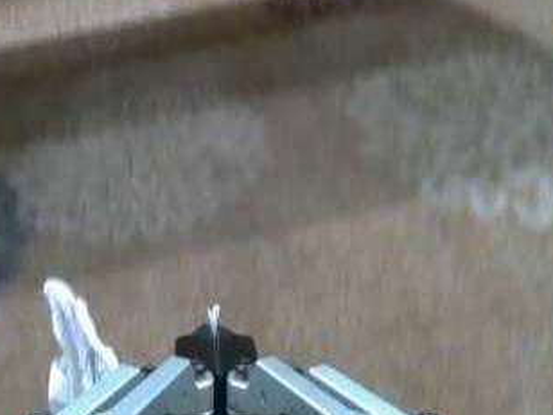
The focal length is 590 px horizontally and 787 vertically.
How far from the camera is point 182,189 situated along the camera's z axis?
66.5 cm

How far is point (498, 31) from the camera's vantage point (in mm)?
974

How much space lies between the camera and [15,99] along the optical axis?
883mm

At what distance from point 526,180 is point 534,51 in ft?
1.018

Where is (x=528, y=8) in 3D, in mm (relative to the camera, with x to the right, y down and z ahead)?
(417, -253, 1040)

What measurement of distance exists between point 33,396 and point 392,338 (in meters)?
0.291

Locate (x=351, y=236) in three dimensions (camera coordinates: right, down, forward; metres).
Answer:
(0.070, 0.020, 0.592)

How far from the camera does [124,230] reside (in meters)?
0.609

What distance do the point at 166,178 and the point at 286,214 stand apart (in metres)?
0.156

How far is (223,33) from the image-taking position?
1.051 meters

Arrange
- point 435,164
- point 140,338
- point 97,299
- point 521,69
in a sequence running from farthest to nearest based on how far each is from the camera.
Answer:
point 521,69
point 435,164
point 97,299
point 140,338

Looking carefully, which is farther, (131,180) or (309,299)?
(131,180)

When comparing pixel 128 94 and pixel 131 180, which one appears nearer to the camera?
pixel 131 180

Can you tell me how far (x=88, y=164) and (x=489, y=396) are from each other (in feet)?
1.609

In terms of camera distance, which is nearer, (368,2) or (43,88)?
(43,88)

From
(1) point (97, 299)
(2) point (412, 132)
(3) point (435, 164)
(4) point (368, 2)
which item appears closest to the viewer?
(1) point (97, 299)

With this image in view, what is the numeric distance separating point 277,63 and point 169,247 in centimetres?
40.9

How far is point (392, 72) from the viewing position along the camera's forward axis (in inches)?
34.35

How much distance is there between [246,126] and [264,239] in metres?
0.211

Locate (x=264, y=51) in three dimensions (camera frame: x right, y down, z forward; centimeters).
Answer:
(-2.2, -19.5, 96.7)

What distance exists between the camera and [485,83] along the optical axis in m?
0.835

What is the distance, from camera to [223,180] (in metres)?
0.679

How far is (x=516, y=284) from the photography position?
53.9 cm
